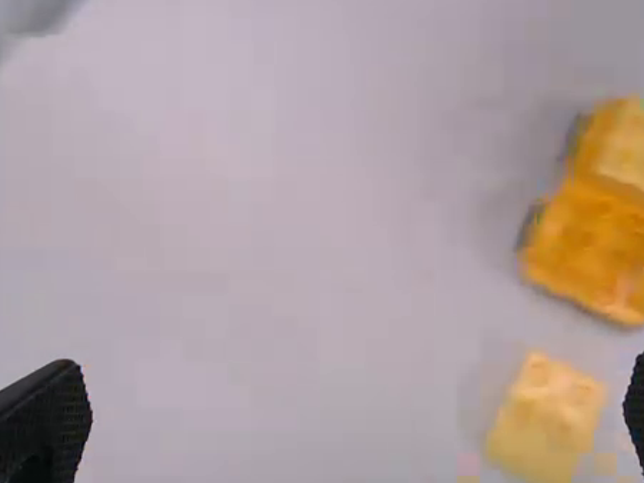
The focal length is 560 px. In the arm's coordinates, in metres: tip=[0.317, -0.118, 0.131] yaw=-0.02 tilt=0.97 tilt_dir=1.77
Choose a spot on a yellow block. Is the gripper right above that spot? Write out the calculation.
Yellow block: pixel (547, 423)
Spot straight below the gripper: (478, 435)
Error right in the picture ≈ 0.029 m
Error up in the picture ≈ 0.003 m
Picture right, in the arm's axes = (cos(yaw), sin(yaw)) = (cos(-0.02), sin(-0.02)) = (1.000, -0.020)
Picture up, in the arm's axes = (-sin(yaw), cos(yaw)) = (0.020, 1.000)
Move = error right * picture right + error up * picture up = 0.029 * (1.000, -0.020) + 0.003 * (0.020, 1.000) = (0.029, 0.002) m
Goal = tip + move = (0.317, -0.118) + (0.029, 0.002) = (0.346, -0.116) m
Distance to move = sqrt(0.029^2 + 0.002^2) = 0.029 m
Lined up (within 0.02 m)? 0.029 >= 0.02, so no
